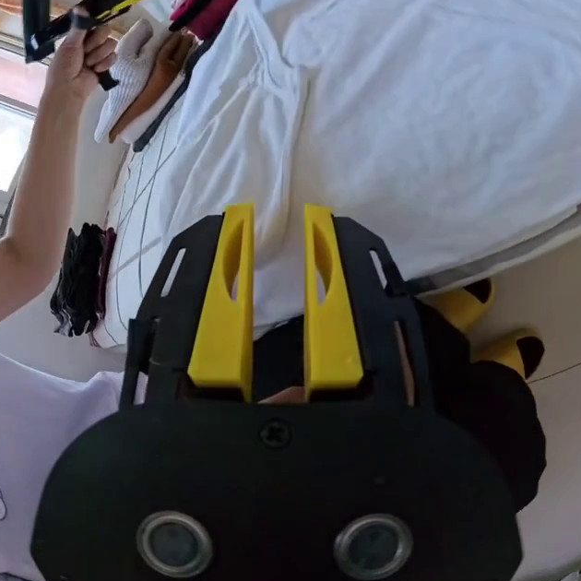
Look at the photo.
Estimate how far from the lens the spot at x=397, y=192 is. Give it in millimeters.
154
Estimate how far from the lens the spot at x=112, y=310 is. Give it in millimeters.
606
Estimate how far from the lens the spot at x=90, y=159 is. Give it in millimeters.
1030
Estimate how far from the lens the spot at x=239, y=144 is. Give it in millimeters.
231
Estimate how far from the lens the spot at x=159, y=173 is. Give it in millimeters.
469
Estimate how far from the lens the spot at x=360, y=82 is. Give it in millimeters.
147
